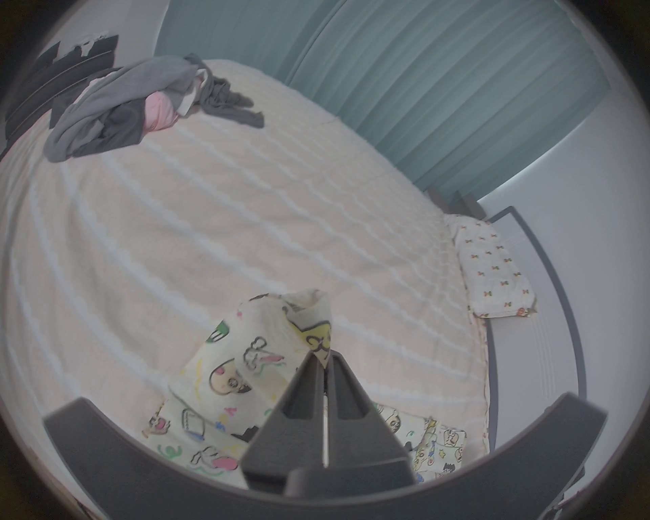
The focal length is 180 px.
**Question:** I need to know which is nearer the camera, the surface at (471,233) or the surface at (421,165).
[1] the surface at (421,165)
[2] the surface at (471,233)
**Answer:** 2

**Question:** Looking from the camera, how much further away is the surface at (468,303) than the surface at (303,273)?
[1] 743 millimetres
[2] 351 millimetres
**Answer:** 2

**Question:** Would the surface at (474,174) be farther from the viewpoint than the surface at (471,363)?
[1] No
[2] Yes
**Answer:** 2

